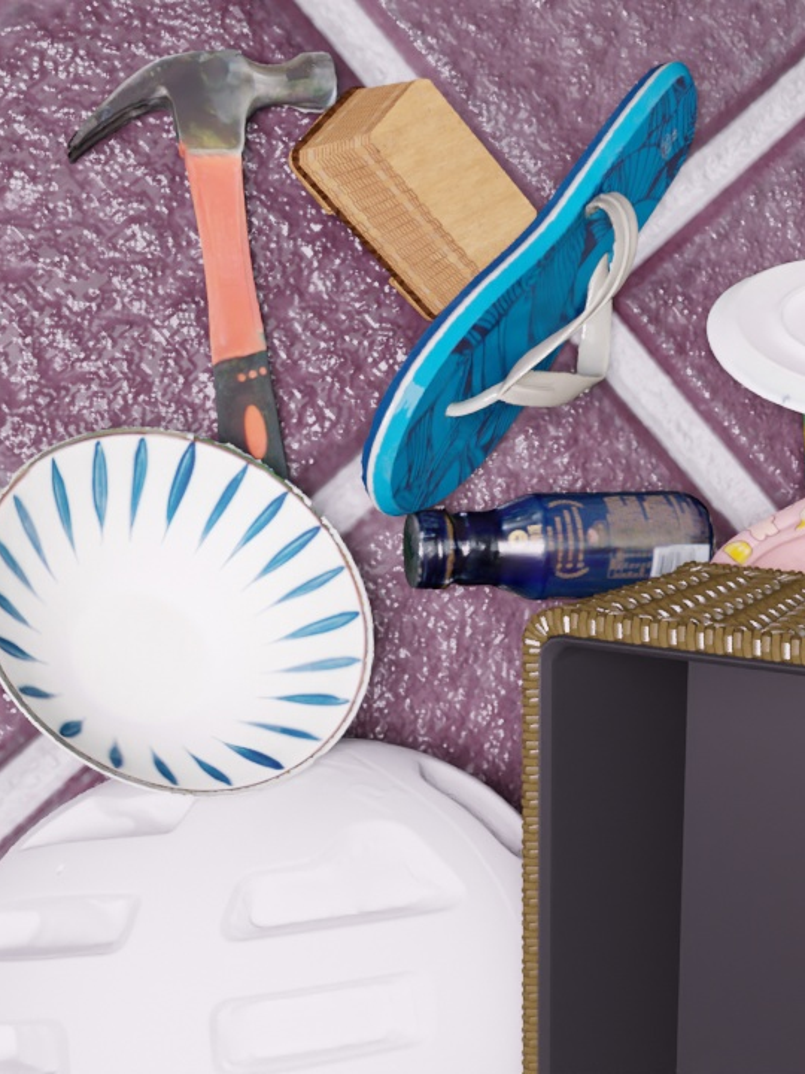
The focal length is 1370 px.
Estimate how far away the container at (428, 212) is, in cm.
67.7
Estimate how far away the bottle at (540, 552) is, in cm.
71.0
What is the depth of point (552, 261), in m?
0.658
